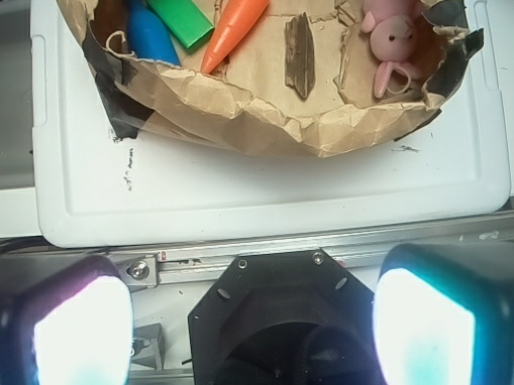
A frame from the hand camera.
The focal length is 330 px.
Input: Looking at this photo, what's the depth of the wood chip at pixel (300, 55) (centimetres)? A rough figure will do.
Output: Looks like 29 centimetres.
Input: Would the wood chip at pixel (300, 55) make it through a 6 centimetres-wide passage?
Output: yes
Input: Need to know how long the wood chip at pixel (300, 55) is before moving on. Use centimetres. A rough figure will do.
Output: 7 centimetres.
